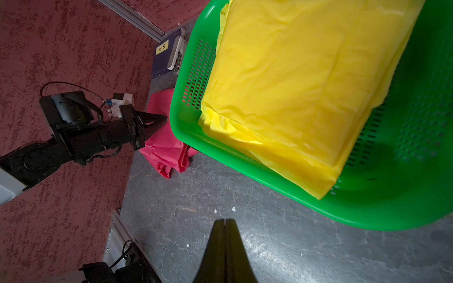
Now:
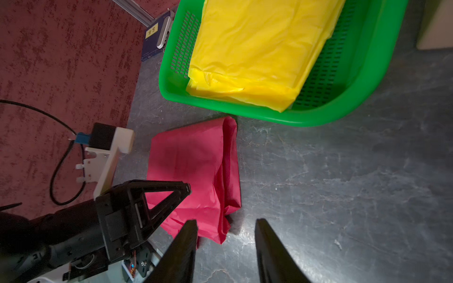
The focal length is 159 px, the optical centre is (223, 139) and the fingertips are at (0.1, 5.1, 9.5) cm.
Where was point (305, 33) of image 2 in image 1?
[348, 97]
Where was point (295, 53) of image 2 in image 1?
[335, 121]
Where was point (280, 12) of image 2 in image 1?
[314, 61]
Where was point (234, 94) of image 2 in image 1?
[255, 149]
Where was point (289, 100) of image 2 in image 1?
[327, 182]
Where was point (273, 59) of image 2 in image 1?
[306, 122]
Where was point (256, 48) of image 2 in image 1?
[282, 100]
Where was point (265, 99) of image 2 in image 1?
[296, 171]
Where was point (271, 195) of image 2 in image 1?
[295, 260]
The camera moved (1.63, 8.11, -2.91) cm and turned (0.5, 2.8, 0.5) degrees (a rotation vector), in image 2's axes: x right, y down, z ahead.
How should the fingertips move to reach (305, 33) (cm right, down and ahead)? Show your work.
Match in image 1: (348, 97)
Lens distortion: small, but non-square pixels can throw off triangulation
Depth by eye ≈ 19.3 cm
Right of the camera ≈ 10.0 cm
Down from the camera ≈ -12.0 cm
Offset = (right, down, depth) − fingertips = (10.0, -12.0, 19.3) − (0.1, 5.1, 9.5) = (9.9, -17.1, 9.8) cm
Between the fingers? no
